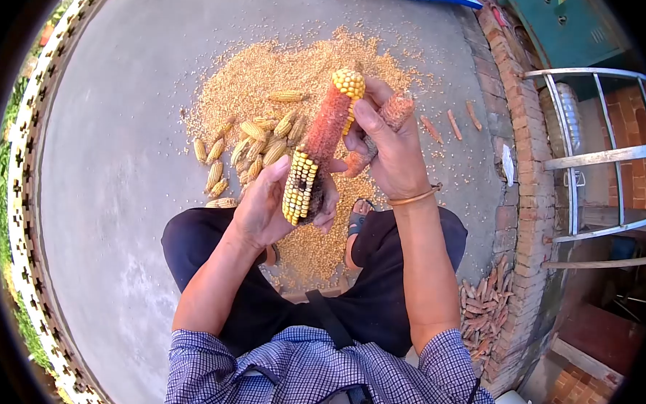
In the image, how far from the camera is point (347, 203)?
0.76 m

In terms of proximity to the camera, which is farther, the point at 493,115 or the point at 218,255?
the point at 493,115

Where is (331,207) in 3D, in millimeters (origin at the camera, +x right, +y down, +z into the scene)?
(9, 6, 231)

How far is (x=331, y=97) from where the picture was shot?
183 millimetres

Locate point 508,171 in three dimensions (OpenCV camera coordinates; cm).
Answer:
(88.3, -15.1, 78.3)

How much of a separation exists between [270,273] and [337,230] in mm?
295

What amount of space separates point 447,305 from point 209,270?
33.0cm

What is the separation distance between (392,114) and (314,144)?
3.06 inches

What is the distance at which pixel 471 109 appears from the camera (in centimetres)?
76.5

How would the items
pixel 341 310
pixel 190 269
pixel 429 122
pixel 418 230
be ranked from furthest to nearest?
pixel 429 122 > pixel 341 310 > pixel 190 269 > pixel 418 230

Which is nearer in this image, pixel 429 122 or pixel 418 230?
pixel 418 230

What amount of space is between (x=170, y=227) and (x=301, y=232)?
1.653 feet

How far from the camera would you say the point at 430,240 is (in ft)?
0.80

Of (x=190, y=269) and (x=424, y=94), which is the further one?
(x=424, y=94)

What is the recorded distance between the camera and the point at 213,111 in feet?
2.45

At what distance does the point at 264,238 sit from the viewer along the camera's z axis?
0.878ft

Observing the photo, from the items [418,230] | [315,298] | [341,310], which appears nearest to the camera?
[418,230]

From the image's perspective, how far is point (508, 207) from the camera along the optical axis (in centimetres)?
79.4

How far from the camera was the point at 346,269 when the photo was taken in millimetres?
788

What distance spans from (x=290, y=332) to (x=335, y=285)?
0.45 m

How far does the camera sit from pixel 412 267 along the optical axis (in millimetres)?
274

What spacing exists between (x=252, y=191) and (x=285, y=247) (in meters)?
0.58

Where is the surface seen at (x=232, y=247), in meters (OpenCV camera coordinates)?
(-0.115, 0.058, 0.263)
